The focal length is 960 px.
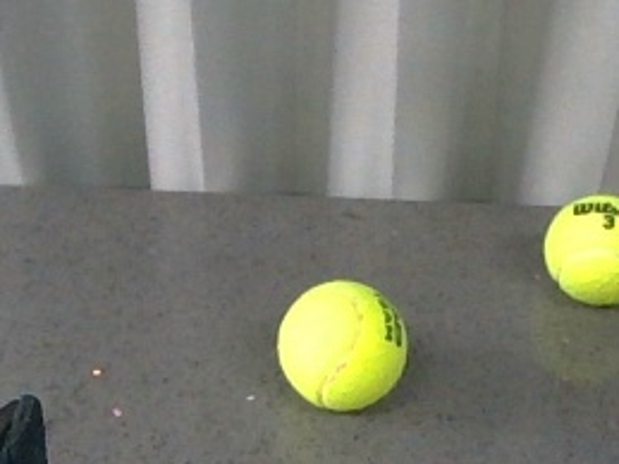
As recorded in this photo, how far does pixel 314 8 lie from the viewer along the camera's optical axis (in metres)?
0.656

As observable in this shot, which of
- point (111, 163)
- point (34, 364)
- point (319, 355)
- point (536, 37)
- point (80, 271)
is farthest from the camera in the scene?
point (111, 163)

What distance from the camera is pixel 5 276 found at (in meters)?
0.606

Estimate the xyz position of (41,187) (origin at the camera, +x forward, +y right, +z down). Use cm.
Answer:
(70.6, -19.6, -3.2)

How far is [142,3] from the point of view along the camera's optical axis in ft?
2.093

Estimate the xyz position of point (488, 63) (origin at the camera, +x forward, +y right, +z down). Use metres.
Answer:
(0.678, 0.128, -0.120)

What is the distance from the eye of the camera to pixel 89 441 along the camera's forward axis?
48.1 centimetres

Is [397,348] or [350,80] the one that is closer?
[397,348]

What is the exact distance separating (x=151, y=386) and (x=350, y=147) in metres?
0.261

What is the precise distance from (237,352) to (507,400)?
0.154m

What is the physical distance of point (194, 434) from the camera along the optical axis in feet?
1.605

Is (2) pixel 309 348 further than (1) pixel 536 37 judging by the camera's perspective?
No

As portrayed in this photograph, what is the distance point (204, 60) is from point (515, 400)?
30.5 cm

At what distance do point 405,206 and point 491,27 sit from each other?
142 millimetres

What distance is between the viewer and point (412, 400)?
0.518 meters

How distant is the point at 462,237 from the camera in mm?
671

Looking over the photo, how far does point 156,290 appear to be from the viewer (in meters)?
0.598

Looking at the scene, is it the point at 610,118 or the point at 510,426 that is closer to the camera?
the point at 510,426

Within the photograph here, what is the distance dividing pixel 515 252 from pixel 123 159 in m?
0.301

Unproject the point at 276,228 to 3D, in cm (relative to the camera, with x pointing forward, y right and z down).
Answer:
(66.9, -2.3, -0.2)

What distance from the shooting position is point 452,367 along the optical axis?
544mm

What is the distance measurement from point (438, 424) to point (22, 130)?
37.5cm

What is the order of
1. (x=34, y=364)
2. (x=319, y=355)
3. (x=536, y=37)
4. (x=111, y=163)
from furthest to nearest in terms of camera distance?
1. (x=111, y=163)
2. (x=536, y=37)
3. (x=34, y=364)
4. (x=319, y=355)
